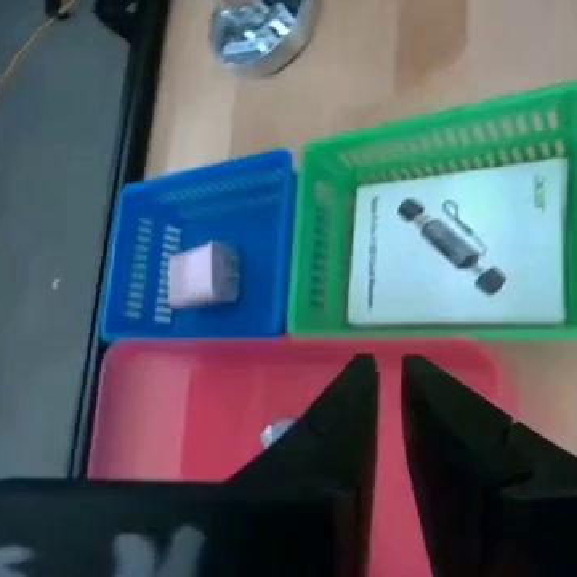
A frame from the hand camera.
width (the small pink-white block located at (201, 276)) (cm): 5
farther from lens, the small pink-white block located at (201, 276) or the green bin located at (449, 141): small pink-white block
